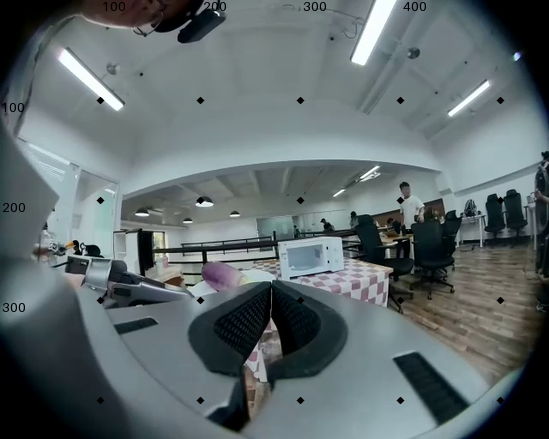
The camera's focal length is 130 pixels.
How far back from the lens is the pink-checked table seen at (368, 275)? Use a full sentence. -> The pink-checked table seen at (368, 275) sits 0.68 m from the camera.
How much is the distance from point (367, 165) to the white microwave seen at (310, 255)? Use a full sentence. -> The Euclidean distance from point (367, 165) to the white microwave seen at (310, 255) measures 2.24 m.
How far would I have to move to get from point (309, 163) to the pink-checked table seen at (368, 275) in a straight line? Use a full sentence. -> The real-world distance between point (309, 163) and the pink-checked table seen at (368, 275) is approximately 1.83 m.
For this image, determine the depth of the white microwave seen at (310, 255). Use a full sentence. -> Seen from the camera, the white microwave seen at (310, 255) lies at a depth of 1.13 m.
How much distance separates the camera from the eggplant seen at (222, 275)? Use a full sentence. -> Seen from the camera, the eggplant seen at (222, 275) lies at a depth of 0.19 m.
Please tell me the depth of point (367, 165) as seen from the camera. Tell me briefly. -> Point (367, 165) lies at roughly 2.08 m from the camera.
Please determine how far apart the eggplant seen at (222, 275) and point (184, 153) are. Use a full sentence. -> Point (184, 153) lies at a distance from the eggplant seen at (222, 275) of about 2.58 m.
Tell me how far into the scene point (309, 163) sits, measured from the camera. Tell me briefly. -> The depth of point (309, 163) is 2.00 m.
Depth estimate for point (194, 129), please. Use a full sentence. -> Seen from the camera, point (194, 129) lies at a depth of 1.92 m.
